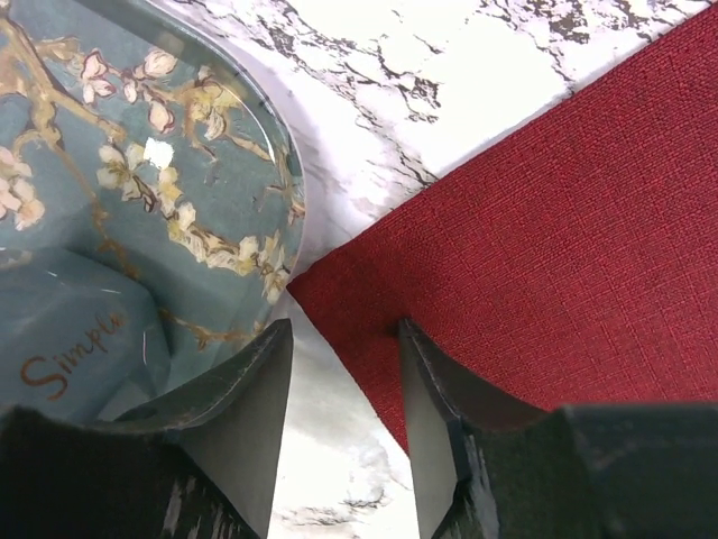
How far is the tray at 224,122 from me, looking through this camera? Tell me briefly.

Somewhere near 12.7 centimeters.

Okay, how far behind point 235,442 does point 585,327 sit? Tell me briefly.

Approximately 6.1 centimeters.

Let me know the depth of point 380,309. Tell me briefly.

I'd estimate 15.0 centimeters.

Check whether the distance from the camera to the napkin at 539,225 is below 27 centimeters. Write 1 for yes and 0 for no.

1

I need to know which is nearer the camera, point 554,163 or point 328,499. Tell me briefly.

Pretty sure it's point 554,163.

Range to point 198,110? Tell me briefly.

About 12.6 centimeters from the camera.

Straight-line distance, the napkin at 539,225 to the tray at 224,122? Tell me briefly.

Around 9.8 centimeters, point to point.

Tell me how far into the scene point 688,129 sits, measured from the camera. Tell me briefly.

About 11.8 centimeters.

